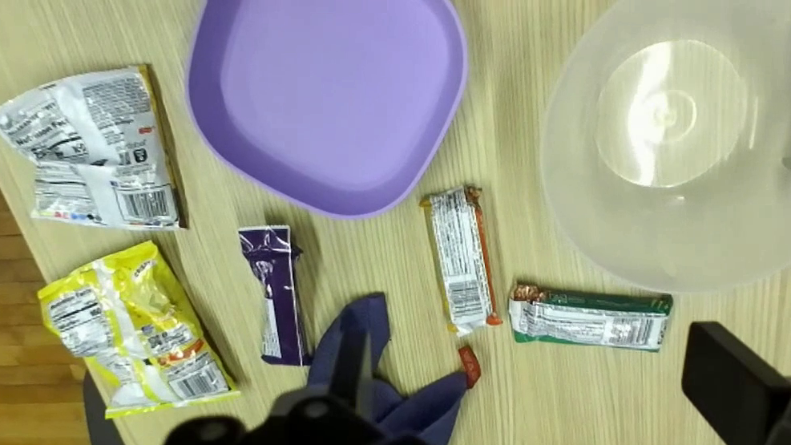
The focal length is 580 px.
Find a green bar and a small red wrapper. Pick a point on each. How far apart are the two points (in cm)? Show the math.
Green bar: at (589, 317), depth ≈ 47.4 cm
Small red wrapper: at (469, 366), depth ≈ 51.0 cm
Difference across the image ≈ 10.4 cm
Depth difference = 51.0 − 47.4 = 3.6 cm
Total distance = √(difference across the image² + depth difference²) = √(10.4² + 3.6²) = 11.0 cm
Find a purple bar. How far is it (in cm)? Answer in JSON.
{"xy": [276, 292], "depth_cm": 47.5}
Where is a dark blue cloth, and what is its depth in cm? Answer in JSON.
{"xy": [413, 413], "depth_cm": 53.9}
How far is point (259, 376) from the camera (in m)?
0.559
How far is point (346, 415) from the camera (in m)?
0.110
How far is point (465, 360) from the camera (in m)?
0.511
